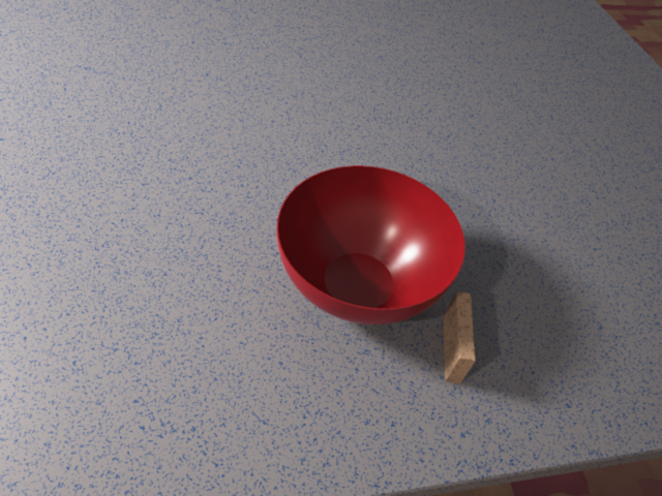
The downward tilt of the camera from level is 50°.
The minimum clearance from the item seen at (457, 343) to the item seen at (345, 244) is 1.4 cm.
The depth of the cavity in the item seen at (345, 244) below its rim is 8.7 cm.
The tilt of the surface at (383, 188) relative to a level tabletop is 74°.
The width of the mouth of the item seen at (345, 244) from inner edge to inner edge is 18.8 cm.
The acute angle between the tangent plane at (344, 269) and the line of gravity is 90°.
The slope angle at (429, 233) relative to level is 61°.
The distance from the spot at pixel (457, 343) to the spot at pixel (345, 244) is 18.2 cm.
